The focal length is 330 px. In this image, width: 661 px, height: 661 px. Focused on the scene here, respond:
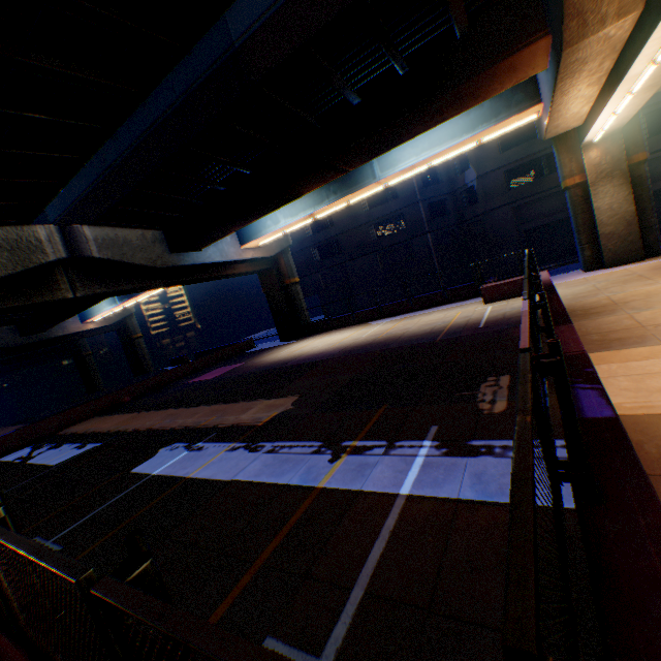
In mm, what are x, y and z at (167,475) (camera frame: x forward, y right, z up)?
(7949, -3913, -3490)

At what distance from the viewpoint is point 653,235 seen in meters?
15.9

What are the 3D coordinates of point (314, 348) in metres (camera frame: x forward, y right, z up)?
(20.12, -0.97, -1.10)

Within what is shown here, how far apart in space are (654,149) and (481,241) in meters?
12.0

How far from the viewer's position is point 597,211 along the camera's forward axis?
1639cm

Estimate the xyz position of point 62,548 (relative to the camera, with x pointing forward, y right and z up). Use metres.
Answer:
(6.11, -4.95, -4.04)

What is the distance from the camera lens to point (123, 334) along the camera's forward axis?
136 ft

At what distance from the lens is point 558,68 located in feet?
28.1

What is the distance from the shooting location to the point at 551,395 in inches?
245

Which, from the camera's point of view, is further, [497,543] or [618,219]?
[618,219]

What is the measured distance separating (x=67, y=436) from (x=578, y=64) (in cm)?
2446

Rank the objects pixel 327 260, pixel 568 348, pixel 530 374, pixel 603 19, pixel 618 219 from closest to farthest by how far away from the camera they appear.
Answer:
pixel 530 374
pixel 568 348
pixel 603 19
pixel 618 219
pixel 327 260

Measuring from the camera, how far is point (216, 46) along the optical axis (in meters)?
9.52

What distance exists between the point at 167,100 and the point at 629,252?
69.1 ft

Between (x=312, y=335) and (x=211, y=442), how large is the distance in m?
18.3

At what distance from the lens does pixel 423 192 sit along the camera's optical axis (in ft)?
102

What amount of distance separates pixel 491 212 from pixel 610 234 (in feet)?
43.1

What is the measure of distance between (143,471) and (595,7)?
583 inches

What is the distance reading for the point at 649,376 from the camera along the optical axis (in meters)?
5.83

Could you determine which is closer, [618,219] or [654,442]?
[654,442]

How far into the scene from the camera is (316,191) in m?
18.8

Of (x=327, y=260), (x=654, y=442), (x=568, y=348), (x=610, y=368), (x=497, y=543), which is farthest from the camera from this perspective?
(x=327, y=260)

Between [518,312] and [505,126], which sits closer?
[518,312]
